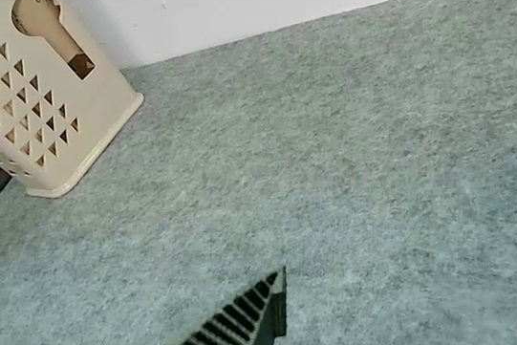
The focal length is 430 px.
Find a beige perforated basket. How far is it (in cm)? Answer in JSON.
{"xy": [48, 92], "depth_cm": 36.7}
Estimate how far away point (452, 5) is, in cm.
34.6
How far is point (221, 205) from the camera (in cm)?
29.4
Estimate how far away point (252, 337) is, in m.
0.10
